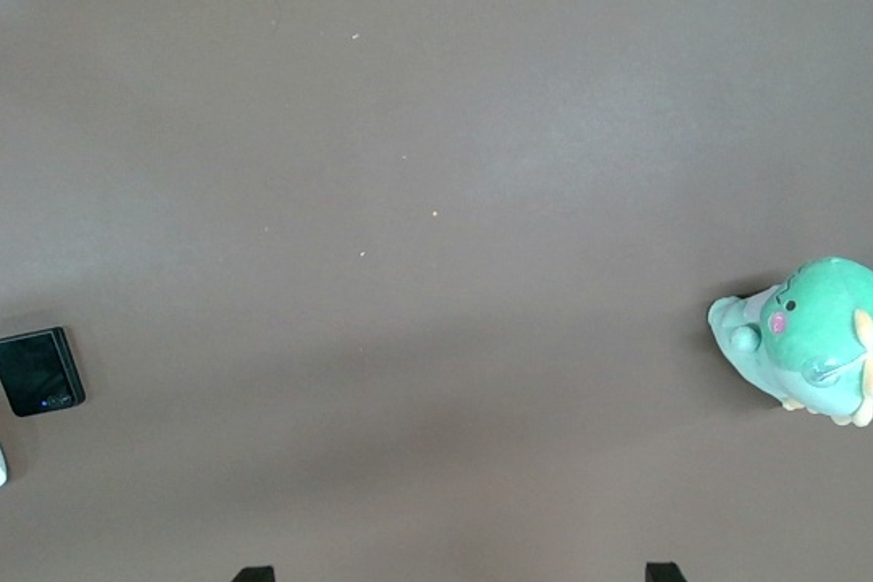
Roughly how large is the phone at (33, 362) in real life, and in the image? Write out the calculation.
Physical span ≈ 8.3 cm
Edges: (24, 334), (50, 410)
Span in pixels = √((50 - 24)² + (410 - 334)²) = 80 px
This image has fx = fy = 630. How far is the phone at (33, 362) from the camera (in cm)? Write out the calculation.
Depth = focal length · physical span / span in pixels = 630 · 8.3 / 80 = 65.4 cm
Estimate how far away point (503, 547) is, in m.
0.684
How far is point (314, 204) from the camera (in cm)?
61.5
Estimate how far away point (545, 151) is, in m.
0.600
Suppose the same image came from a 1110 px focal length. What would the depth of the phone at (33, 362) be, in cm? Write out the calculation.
Depth = focal length · physical span / span in pixels = 1110 · 8.3 / 80 = 115.2 cm
